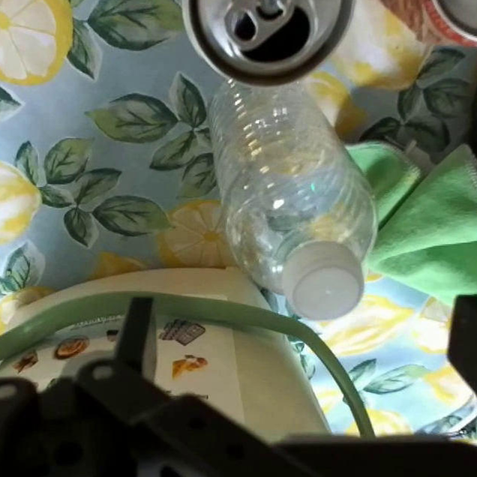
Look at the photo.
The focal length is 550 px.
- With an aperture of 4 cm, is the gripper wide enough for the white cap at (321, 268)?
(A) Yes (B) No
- A
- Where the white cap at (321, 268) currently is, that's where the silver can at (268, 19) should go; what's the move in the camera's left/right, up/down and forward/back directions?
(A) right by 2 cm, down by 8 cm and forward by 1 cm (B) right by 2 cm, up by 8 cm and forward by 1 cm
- A
